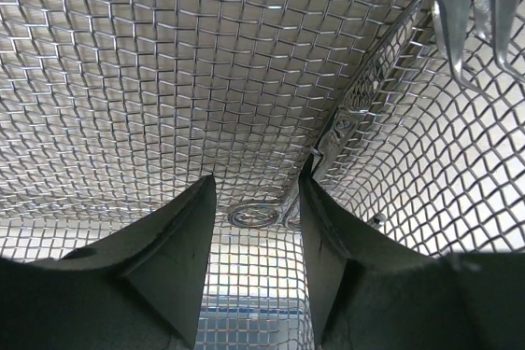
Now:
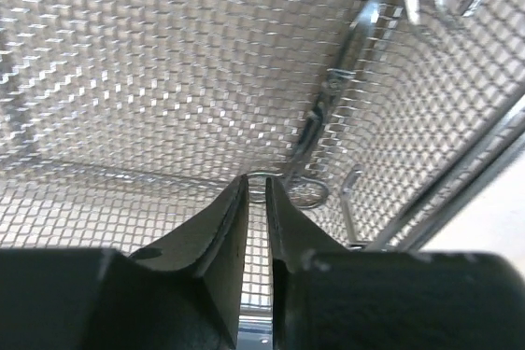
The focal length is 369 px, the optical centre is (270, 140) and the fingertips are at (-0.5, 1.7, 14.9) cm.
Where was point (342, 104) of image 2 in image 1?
[354, 136]
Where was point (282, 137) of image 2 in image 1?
[278, 169]
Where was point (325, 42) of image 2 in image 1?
[333, 74]
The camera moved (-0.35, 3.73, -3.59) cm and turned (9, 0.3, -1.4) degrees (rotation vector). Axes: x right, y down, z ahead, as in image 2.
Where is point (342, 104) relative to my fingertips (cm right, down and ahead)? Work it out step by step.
Match in image 1: (354, 136)
Lens distortion: small
Without the rotation = (354, 136) rotated by (-9, -0.3, 1.4) degrees = (352, 196)
Shift in y = 196 − 104 = 92 px
Pixels from centre = 196 − 140 = 56 px
Depth = (focal length × move down − pixels from centre × move ahead) ÷ shift = (369 × 3.73 − 56 × (-3.59)) ÷ 92 = (1376.37 − (-201.04)) ÷ 92 = 1577.41 ÷ 92 = 17.1 cm
Right of the camera = (x − centre x) × depth ÷ focal length = (342 − 270) × 17.1 ÷ 369 = 3.3 cm
Down from the camera = (y − centre y) × depth ÷ focal length = (104 − 140) × 17.1 ÷ 369 = -1.7 cm
Offset = (right, down, depth) − fingertips = (3.3, -1.7, 17.1) − (-0.5, 1.7, 14.9) = (3.8, -3.4, 2.2) cm
Is that point where the fingertips would close? no
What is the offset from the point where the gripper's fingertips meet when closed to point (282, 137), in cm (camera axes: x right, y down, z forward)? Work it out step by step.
Match in image 1: (278, 169)
Lens distortion: small
Without the rotation = (278, 169) rotated by (-9, -0.3, 1.4) degrees = (275, 229)
Shift in y = 229 − 137 = 92 px
Pixels from centre = 229 − 140 = 89 px
Depth = (focal length × move down − pixels from centre × move ahead) ÷ shift = (369 × 3.73 − 89 × (-3.59)) ÷ 92 = (1376.37 − (-319.51)) ÷ 92 = 1695.88 ÷ 92 = 18.4 cm
Right of the camera = (x − centre x) × depth ÷ focal length = (282 − 270) × 18.4 ÷ 369 = 0.6 cm
Down from the camera = (y − centre y) × depth ÷ focal length = (137 − 140) × 18.4 ÷ 369 = -0.1 cm
Offset = (right, down, depth) − fingertips = (0.6, -0.1, 18.4) − (-0.5, 1.7, 14.9) = (1.1, -1.8, 3.5) cm
Is that point where the fingertips would close? no
